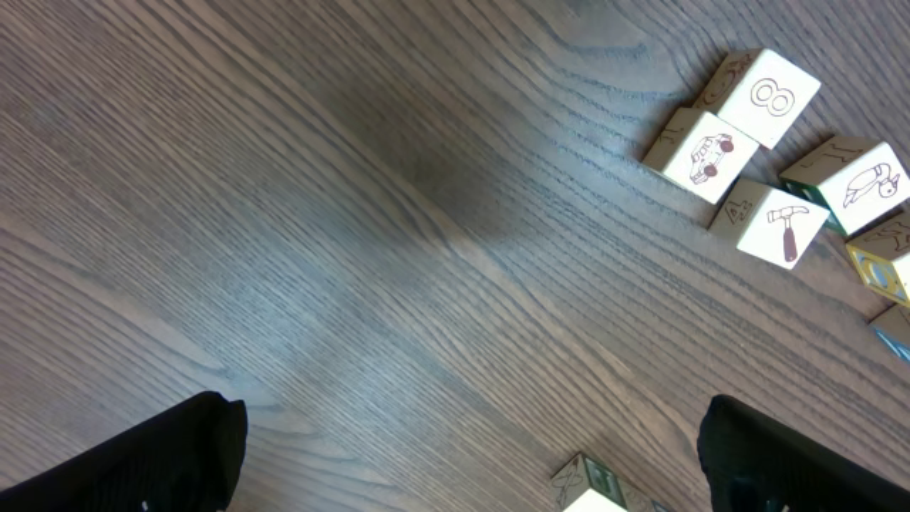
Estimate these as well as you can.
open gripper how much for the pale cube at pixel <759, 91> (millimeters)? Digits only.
39
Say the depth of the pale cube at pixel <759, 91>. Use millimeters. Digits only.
188
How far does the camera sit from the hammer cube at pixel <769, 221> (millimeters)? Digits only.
207
